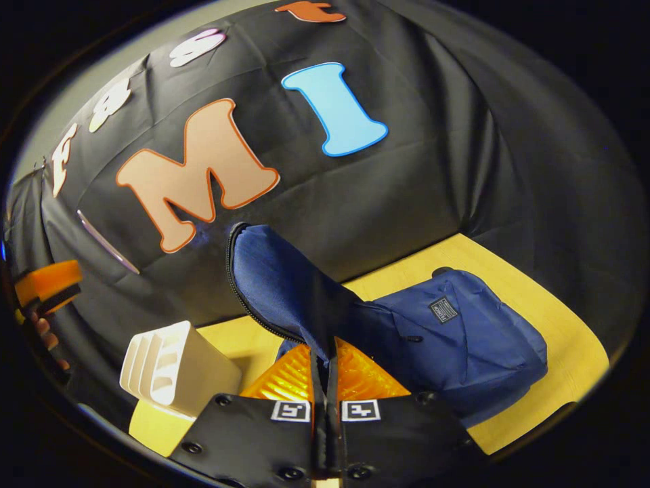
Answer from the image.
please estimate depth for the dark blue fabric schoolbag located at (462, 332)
24.2 cm
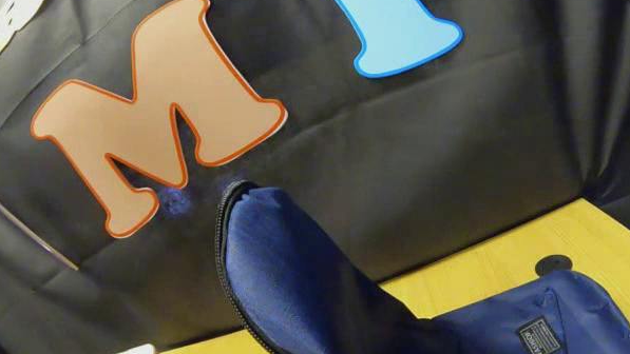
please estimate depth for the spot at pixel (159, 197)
50.8 cm
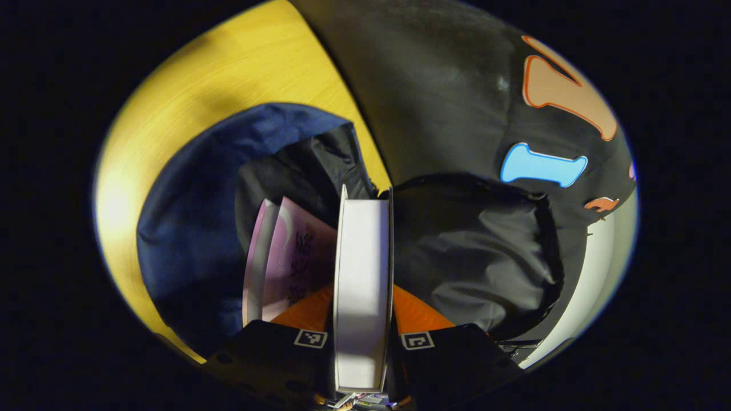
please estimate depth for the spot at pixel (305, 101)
21.0 cm
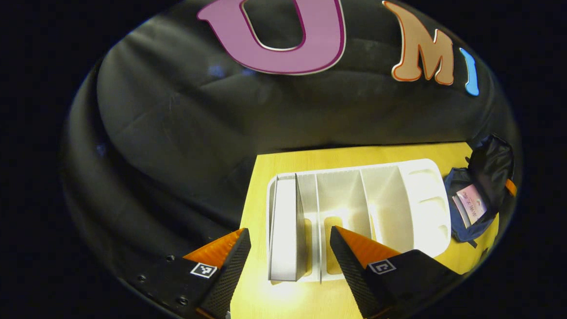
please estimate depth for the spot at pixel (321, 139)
46.4 cm
